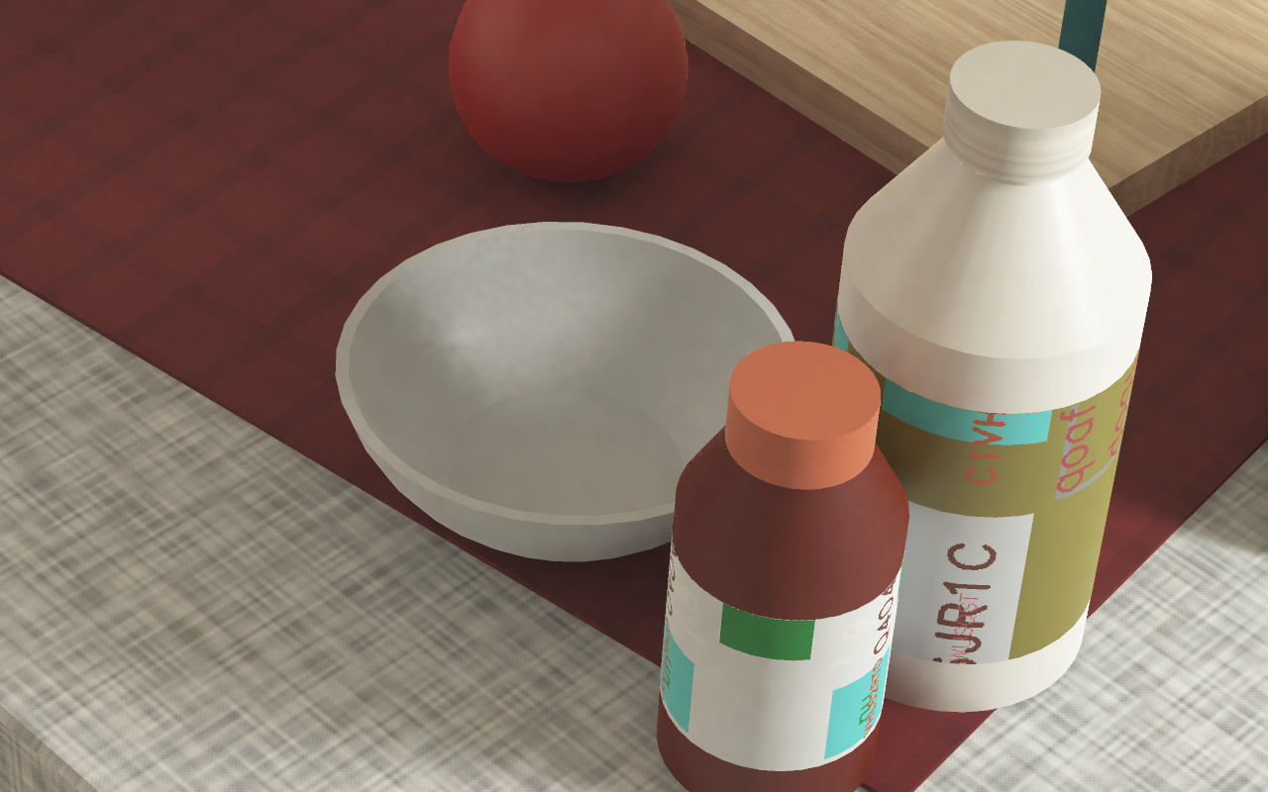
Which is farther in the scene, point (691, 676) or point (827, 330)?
point (827, 330)

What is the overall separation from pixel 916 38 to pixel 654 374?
0.513 ft

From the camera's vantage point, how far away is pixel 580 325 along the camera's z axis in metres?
0.808

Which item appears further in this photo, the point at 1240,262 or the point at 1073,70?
the point at 1240,262

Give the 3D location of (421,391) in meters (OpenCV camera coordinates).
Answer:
(-0.050, -0.001, 0.790)

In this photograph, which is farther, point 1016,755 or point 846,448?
point 1016,755

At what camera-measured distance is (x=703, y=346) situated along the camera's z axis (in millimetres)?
798

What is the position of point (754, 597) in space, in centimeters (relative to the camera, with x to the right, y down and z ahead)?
(2.4, 4.0, 67.0)

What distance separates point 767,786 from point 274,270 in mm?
213

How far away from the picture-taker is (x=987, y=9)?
92.0 cm

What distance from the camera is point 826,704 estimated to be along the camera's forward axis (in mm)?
690

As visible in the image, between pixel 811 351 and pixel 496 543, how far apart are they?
0.103 metres

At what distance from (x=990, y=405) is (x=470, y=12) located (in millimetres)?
230

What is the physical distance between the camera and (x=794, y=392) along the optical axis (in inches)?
26.09

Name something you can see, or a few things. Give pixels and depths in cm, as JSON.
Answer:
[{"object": "bottle", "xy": [783, 582], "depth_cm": 66.5}]

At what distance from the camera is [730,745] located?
69.9cm

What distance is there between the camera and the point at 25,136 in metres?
0.878

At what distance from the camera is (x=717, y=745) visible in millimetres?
700
